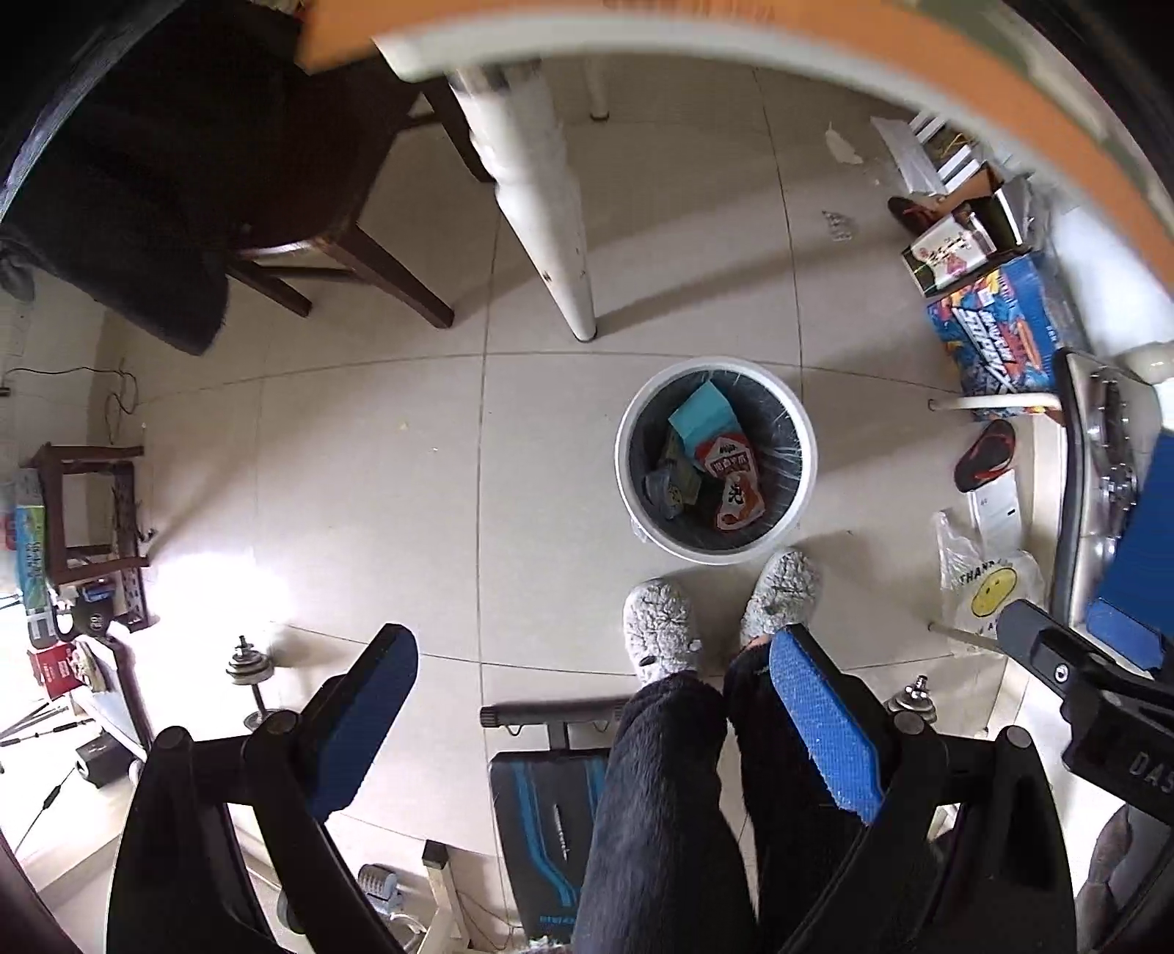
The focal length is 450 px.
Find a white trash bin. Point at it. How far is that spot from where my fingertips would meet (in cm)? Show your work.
Where the fingertips would meet: pixel (590, 617), depth ≈ 13.1 cm
White trash bin: pixel (804, 447), depth ≈ 52.1 cm
Ahead = object depth - fingertip depth = 52.1 - 13.1 = 39.0 cm
Right of the fingertips ≈ 26.9 cm
Down from the fingertips ≈ -10.1 cm
Straight-line distance = sqrt(ahead^2 + right^2 + down^2) = sqrt(39.0^2 + 26.9^2 + (-10.1)^2) = 48.4 cm
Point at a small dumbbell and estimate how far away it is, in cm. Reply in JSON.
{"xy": [250, 672], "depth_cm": 79.6}
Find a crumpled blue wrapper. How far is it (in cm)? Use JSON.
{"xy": [661, 487], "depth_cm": 64.2}
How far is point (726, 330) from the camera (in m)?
0.778
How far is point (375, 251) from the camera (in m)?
0.515
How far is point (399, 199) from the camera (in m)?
0.812
